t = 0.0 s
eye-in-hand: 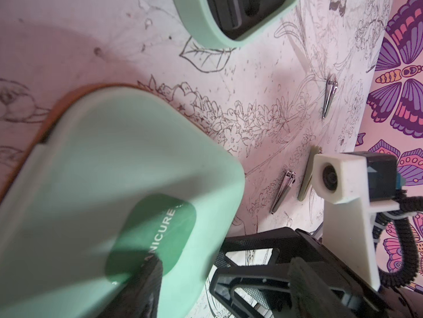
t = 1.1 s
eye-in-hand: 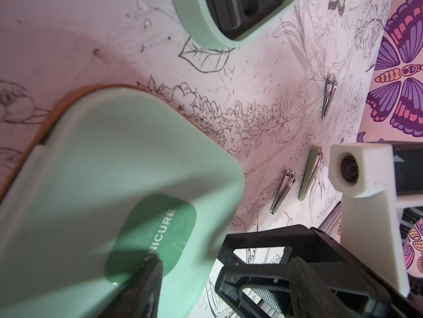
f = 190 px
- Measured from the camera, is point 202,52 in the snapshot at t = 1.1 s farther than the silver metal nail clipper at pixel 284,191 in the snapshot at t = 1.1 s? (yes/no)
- no
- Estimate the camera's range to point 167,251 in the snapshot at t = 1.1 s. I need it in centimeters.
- about 10 centimetres
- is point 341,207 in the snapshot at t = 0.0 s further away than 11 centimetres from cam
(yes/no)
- yes
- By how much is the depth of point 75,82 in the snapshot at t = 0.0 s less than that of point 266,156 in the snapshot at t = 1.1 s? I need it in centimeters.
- 11 centimetres
